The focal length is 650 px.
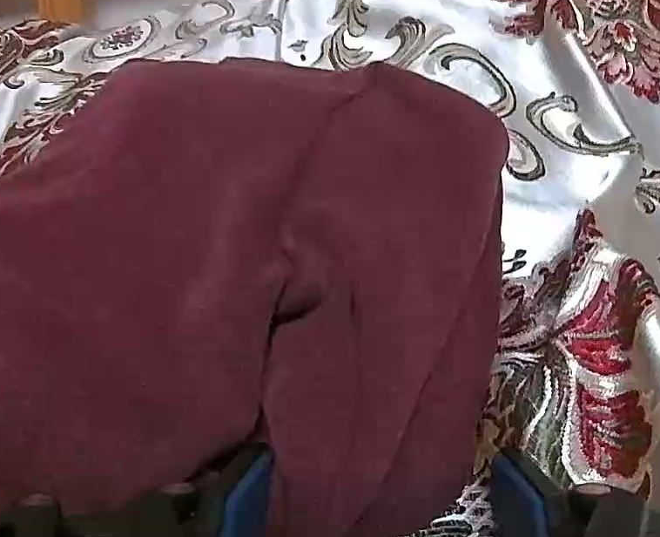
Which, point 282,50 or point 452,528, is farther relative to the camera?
point 282,50

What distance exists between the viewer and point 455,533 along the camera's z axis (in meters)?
0.153

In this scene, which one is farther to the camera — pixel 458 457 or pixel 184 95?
pixel 184 95

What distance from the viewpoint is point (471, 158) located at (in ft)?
0.726

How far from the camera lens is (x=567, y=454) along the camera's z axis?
150mm

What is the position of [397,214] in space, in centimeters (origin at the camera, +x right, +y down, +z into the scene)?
(2.1, -1.7, 20.4)

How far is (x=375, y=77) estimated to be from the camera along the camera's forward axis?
277 mm

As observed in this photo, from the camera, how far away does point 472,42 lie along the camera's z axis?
0.338m

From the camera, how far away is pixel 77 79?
443mm

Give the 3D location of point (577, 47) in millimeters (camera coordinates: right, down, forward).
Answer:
(123, -114, 298)

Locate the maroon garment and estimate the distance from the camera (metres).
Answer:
(169, 260), 0.192 metres

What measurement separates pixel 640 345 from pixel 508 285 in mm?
66

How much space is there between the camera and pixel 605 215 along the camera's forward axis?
7.86 inches

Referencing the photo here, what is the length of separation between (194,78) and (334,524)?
215 mm

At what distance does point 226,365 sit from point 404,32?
26.9 cm

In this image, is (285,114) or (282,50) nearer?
(285,114)

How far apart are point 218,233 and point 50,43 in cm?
42.7

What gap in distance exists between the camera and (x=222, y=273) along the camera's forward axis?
0.186m
